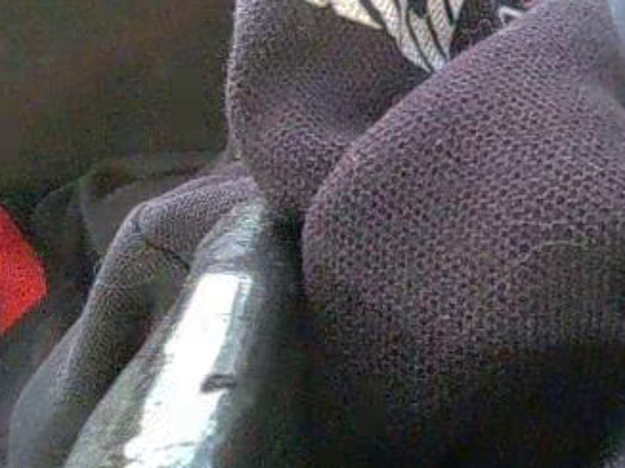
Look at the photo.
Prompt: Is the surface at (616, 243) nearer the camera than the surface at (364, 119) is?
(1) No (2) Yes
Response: (2)

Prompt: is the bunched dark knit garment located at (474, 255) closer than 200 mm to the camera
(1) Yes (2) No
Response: (1)

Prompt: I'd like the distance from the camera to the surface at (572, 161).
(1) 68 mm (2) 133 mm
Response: (1)

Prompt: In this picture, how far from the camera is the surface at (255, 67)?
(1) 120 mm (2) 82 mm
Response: (2)

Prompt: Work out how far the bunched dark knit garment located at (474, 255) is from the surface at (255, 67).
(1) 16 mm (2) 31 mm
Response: (2)

